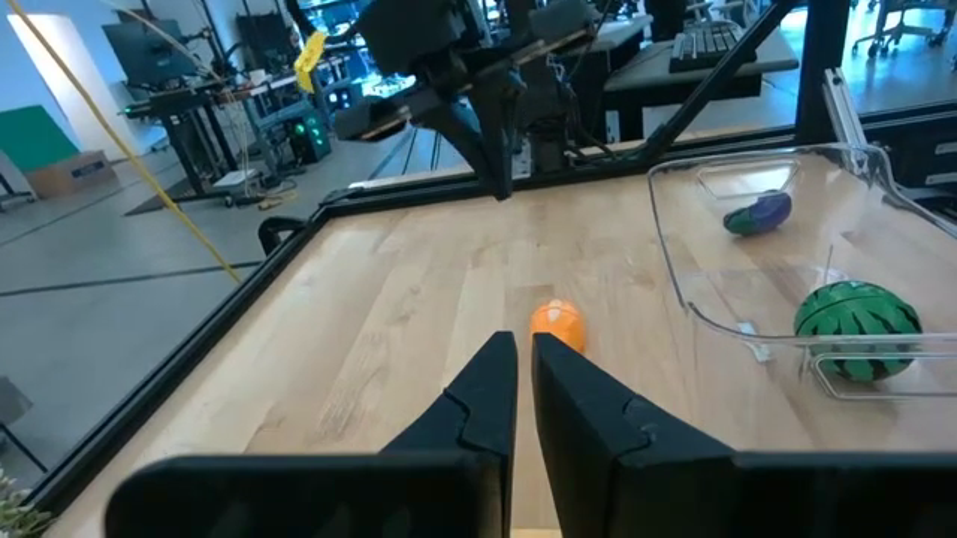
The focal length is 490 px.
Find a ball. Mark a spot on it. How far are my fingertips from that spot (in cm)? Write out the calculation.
Where the fingertips would meet: pixel (527, 358), depth ≈ 11.0 cm
Ball: pixel (557, 319), depth ≈ 37.7 cm
Forward = object depth - fingertip depth = 37.7 - 11.0 = 26.7 cm
Right of the fingertips ≈ 4.8 cm
Down from the fingertips ≈ 1.6 cm
Total distance = √(forward² + right² + down²) = √(26.7² + 4.8² + 1.6²) = 27.2 cm
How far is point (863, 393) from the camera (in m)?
0.301
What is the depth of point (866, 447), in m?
0.271
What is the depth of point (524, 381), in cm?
36.8
